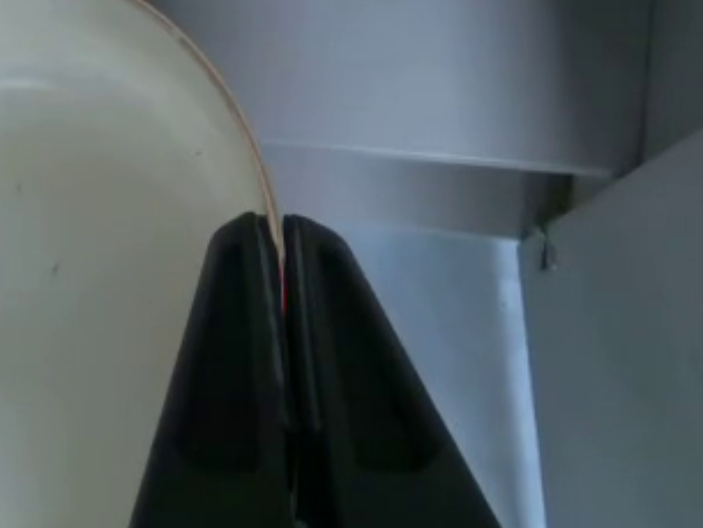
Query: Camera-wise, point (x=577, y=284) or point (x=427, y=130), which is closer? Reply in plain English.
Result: The closer one is point (x=427, y=130).
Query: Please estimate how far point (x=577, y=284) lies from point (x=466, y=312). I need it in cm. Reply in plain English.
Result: I get 30 cm.
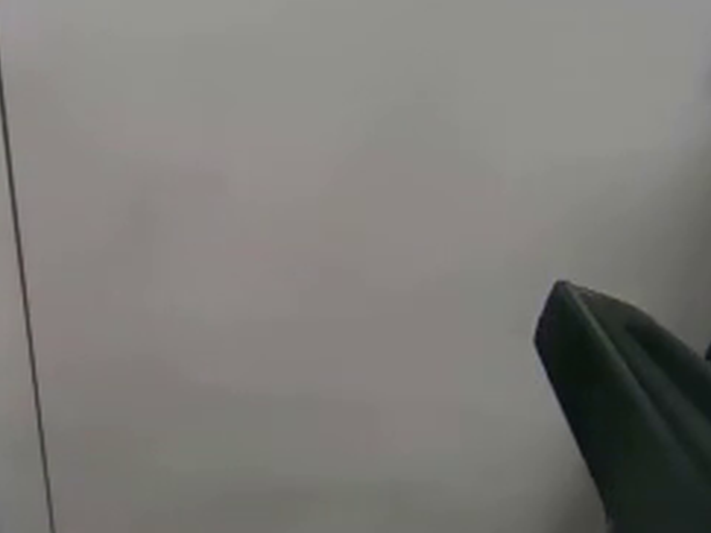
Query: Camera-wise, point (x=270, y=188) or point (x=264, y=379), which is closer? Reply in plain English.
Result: The closer one is point (x=270, y=188).
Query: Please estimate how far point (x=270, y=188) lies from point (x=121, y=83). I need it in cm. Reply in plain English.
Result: I get 10 cm.
